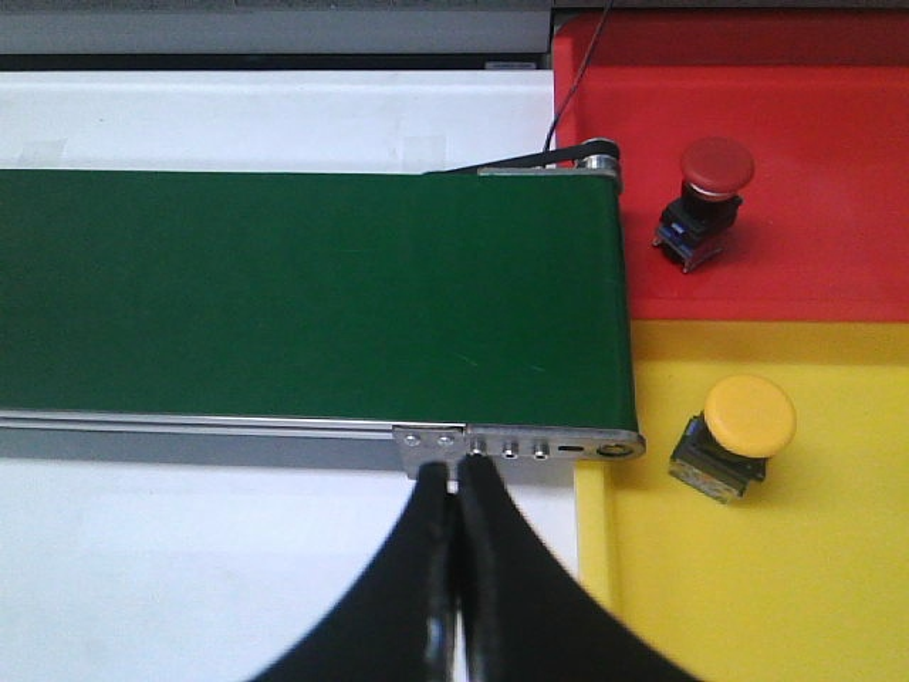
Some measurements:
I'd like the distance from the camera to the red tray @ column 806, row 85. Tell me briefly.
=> That's 50.5 cm.
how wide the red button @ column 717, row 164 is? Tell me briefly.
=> Just about 3.7 cm.
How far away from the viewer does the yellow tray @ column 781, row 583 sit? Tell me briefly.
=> 33.8 cm, roughly.
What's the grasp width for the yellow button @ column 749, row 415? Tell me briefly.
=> About 3.7 cm, judging by the image.
